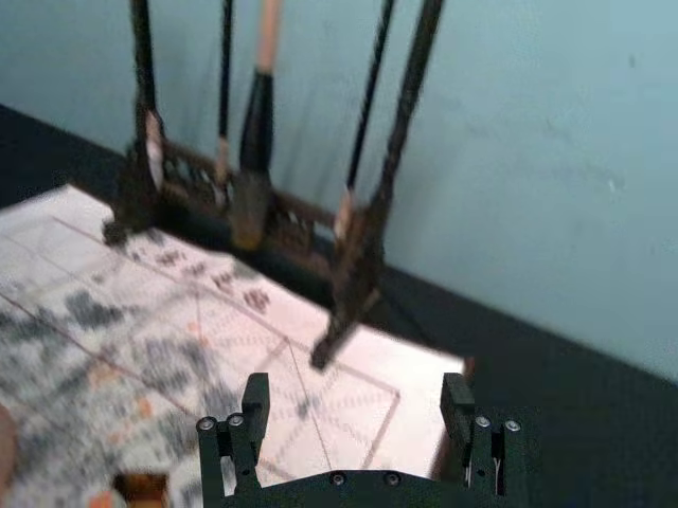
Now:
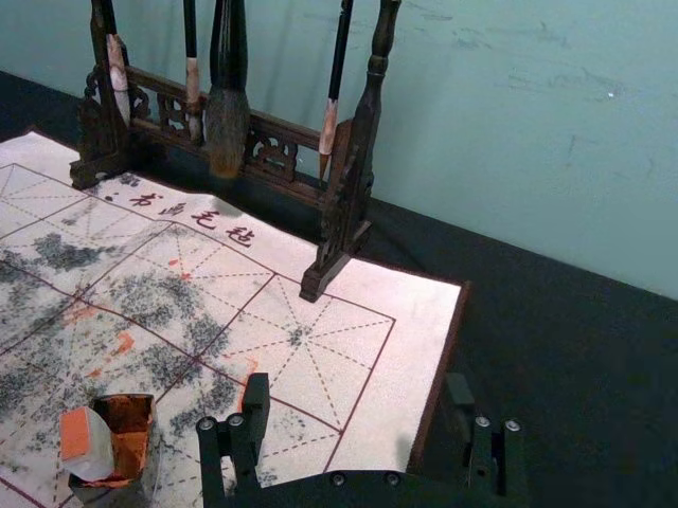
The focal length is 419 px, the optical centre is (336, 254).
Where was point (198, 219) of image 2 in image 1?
[218, 282]
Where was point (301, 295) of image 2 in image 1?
[311, 364]
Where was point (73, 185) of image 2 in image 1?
[104, 242]
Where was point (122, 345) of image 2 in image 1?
[140, 410]
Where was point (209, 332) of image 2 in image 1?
[222, 400]
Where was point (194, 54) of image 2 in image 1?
[225, 135]
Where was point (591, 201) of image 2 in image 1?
[594, 282]
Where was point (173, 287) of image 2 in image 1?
[190, 351]
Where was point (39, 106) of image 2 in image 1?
[78, 160]
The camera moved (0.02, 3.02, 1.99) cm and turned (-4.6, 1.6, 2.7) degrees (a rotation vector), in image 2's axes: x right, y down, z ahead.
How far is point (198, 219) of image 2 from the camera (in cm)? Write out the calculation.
Match in image 1: (218, 282)
Lens distortion: small
Without the rotation = (218, 282) rotated by (4.6, -1.6, -2.7) degrees = (206, 254)
Parallax in y = 254 − 219 = 35 px
Pixels from centre = 254 − 254 = 0 px
Depth = (focal length × move down − pixels from centre × move ahead) ÷ parallax = (419 × 3.02 − 0 × 1.99) ÷ 35 = (1265.38 − 0) ÷ 35 = 1265.38 ÷ 35 = 36.2 cm
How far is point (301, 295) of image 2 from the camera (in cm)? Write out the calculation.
Match in image 1: (311, 364)
Lens distortion: small
Without the rotation = (311, 364) rotated by (4.6, -1.6, -2.7) degrees = (304, 330)
Parallax in y = 330 − 295 = 35 px
Pixels from centre = 330 − 254 = 76 px
Depth = (focal length × move down − pixels from centre × move ahead) ÷ parallax = (419 × 3.02 − 76 × 1.99) ÷ 35 = (1265.38 − 151.24) ÷ 35 = 1114.14 ÷ 35 = 31.8 cm
